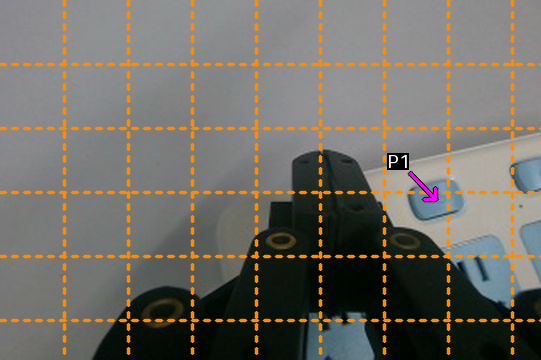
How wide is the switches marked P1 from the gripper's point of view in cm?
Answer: I'd say 1.2 centimetres.
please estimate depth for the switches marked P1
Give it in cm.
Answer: Looks like 12.7 centimetres.
